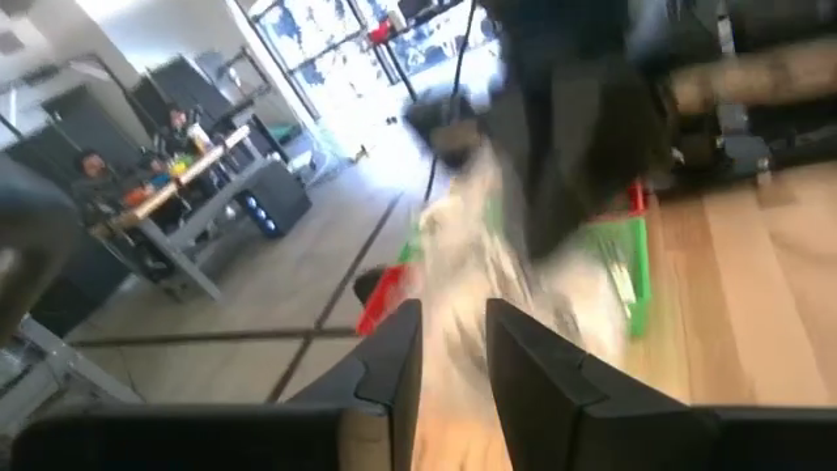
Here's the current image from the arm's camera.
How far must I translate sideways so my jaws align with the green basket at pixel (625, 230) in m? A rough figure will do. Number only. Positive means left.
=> -0.19
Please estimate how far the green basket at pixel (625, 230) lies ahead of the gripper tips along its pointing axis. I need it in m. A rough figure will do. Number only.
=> 0.31
